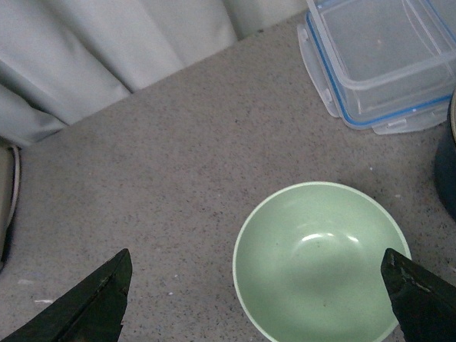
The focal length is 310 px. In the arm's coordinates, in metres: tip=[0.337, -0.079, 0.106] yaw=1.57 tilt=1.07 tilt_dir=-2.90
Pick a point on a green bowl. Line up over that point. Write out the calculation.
Green bowl: pixel (311, 246)
Going straight down, the gripper lands at: (324, 317)
Error right in the image ≈ -0.004 m
Error up in the image ≈ 0.064 m
Image right, in the arm's axes = (cos(yaw), sin(yaw)) = (cos(1.57), sin(1.57)) = (0.001, 1.000)
Image up, in the arm's axes = (-sin(yaw), cos(yaw)) = (-1.000, 0.001)
Move = error right · image right + error up · image up = -0.004 · (0.001, 1.000) + 0.064 · (-1.000, 0.001) = (-0.064, -0.004) m
Target = tip + move = (0.337, -0.079) + (-0.064, -0.004) = (0.273, -0.083) m
Distance to move = √((-0.064)² + (-0.004)²) = 0.064 m
Lined up before moving (within 0.02 m)? 0.064 ≥ 0.02, so no
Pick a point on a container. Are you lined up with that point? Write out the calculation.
Container: pixel (388, 61)
Going straight down, the gripper lands at: (324, 317)
Error right in the image ≈ 0.107 m
Error up in the image ≈ 0.262 m
Image right, in the arm's axes = (cos(yaw), sin(yaw)) = (cos(1.57), sin(1.57)) = (0.001, 1.000)
Image up, in the arm's axes = (-sin(yaw), cos(yaw)) = (-1.000, 0.001)
Move = error right · image right + error up · image up = 0.107 · (0.001, 1.000) + 0.262 · (-1.000, 0.001) = (-0.262, 0.107) m
Target = tip + move = (0.337, -0.079) + (-0.262, 0.107) = (0.075, 0.028) m
Distance to move = √((-0.262)² + 0.107²) = 0.283 m
Lined up (within 0.02 m)? 0.283 ≥ 0.02, so no
